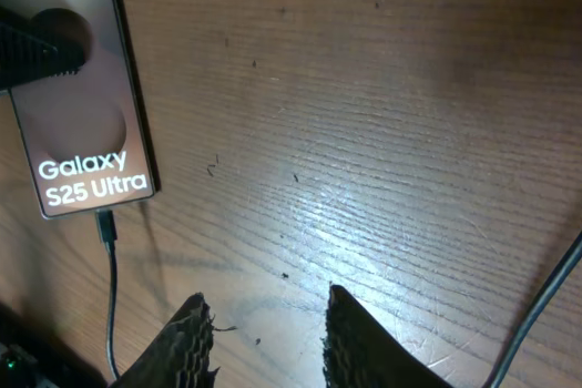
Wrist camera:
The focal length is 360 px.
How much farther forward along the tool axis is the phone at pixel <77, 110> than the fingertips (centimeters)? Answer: 18.0 cm
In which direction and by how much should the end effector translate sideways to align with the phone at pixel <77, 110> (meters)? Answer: left: 0.128 m
